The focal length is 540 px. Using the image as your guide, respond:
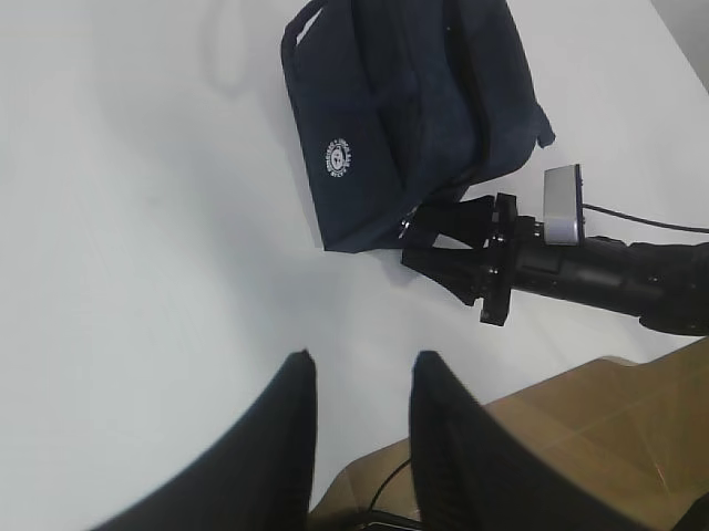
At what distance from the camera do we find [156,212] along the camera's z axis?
0.482 meters

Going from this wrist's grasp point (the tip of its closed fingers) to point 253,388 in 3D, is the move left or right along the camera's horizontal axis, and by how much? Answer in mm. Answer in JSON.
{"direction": "left", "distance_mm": 88}

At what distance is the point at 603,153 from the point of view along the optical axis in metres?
0.730

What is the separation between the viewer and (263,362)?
471 millimetres

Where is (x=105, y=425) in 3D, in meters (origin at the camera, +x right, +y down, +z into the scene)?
(-0.186, 0.134, 0.412)

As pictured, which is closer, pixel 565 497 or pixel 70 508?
pixel 565 497

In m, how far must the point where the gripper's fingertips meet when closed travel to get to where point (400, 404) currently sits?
0.401

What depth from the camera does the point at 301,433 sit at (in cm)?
9.3

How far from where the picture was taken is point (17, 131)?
462mm

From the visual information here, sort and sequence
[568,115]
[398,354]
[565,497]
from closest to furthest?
[565,497], [398,354], [568,115]

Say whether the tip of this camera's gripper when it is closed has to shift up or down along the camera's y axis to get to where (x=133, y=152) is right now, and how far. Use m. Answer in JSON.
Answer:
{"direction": "up", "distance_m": 0.121}

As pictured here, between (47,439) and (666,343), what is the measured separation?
64.6 cm

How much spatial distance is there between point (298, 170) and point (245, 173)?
54 millimetres

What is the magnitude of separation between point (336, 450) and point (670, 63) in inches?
31.34

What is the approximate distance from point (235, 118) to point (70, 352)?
0.261m

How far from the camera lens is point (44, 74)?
48.7 cm

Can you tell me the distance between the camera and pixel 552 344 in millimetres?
591

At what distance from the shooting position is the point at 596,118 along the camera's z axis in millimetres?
748

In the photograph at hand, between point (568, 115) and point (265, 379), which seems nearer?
point (265, 379)

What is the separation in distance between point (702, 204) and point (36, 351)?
2.699ft

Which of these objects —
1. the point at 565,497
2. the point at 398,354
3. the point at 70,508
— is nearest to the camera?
the point at 565,497

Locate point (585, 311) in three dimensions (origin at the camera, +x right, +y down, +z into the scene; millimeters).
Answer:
(263, 73, 624)

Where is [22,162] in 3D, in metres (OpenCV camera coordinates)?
(-0.274, -0.071, 0.455)

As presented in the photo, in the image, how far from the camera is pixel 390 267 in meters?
0.550

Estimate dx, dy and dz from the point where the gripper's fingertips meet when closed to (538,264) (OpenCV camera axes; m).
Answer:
(0.128, -0.023, 0.267)

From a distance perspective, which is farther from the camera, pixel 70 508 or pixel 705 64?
pixel 705 64

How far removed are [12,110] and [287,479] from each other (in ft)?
1.647
